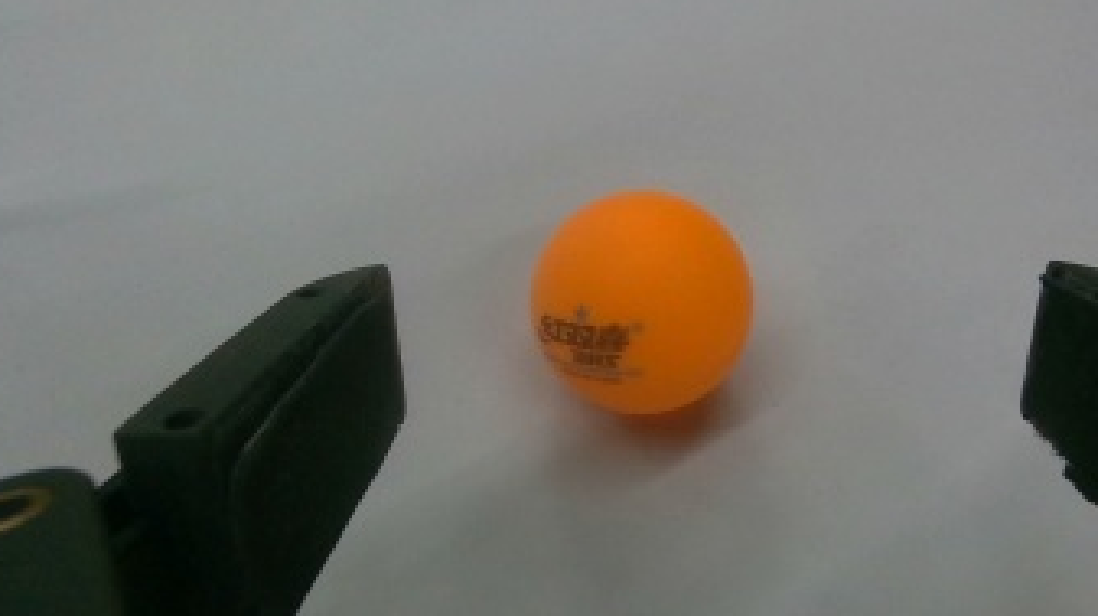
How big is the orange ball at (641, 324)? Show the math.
Physical span ≈ 3.7 cm
Edge pixels: (641, 193), (641, 412)
Apparent span = 412 - 193 = 219 px
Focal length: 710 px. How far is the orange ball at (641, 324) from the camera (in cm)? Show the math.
Distance = focal length × physical span / apparent span = 710 × 3.7 / 219 = 12.0 cm
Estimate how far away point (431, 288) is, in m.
0.151
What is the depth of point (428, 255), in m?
0.156
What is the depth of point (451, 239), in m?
0.158
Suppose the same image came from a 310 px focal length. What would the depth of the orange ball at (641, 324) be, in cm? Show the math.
Distance = focal length × physical span / apparent span = 310 × 3.7 / 219 = 5.2 cm
